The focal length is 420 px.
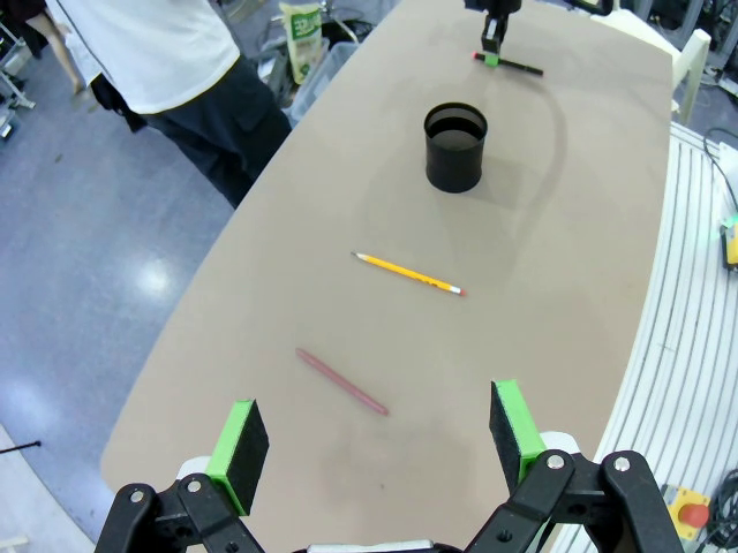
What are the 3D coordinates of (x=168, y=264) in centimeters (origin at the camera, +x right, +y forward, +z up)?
(-92.4, 175.3, 9.3)

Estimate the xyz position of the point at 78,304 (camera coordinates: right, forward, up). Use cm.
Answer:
(-148.8, 176.2, -10.1)

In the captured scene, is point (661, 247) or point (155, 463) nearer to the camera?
point (155, 463)

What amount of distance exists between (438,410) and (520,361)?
0.386 feet

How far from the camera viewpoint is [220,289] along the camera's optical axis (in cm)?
58.2

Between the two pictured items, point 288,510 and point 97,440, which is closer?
point 288,510

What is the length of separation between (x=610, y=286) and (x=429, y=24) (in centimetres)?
61.0

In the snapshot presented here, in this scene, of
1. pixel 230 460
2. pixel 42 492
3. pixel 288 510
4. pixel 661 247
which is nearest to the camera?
pixel 230 460

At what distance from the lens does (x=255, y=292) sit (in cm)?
57.1

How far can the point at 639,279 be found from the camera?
49.7 cm

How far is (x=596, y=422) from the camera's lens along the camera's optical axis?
0.45 m

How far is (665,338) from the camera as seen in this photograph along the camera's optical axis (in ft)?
1.92

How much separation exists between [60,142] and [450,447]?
3.18 meters

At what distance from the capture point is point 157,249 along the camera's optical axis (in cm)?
179.4

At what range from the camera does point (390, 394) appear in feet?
1.63

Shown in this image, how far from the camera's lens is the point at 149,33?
66.3 centimetres

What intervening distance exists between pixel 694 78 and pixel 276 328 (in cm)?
132.3

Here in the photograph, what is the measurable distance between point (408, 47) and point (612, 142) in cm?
41.1

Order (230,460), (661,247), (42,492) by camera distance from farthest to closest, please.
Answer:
(42,492)
(661,247)
(230,460)

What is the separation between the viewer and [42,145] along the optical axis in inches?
91.28

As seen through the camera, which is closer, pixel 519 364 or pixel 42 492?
pixel 519 364

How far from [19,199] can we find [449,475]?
3.20 metres

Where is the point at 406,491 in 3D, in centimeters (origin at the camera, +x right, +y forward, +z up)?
(4.1, 45.3, -24.4)
